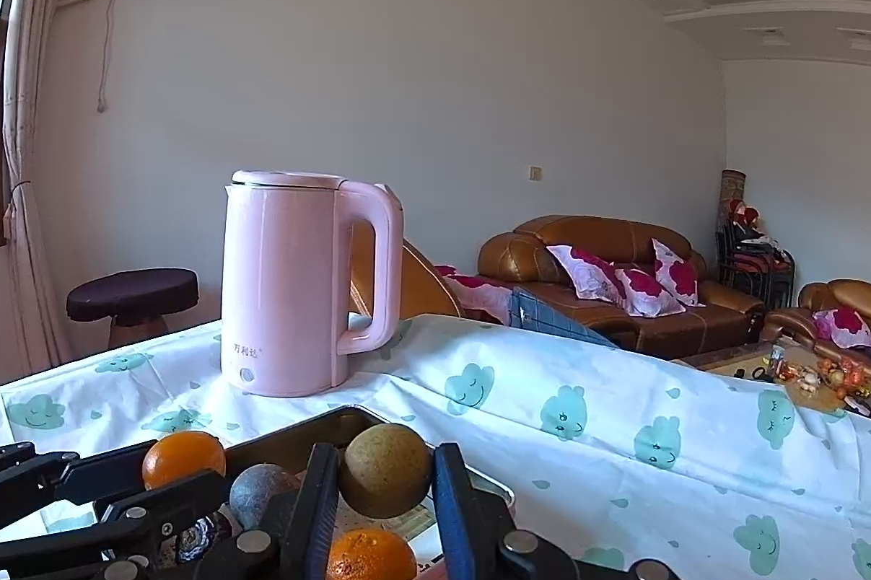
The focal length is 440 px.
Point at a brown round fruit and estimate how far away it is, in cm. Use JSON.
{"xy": [385, 469], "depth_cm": 11.0}
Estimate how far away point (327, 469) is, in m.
0.10
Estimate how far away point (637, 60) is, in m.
2.52
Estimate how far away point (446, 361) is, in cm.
44.1
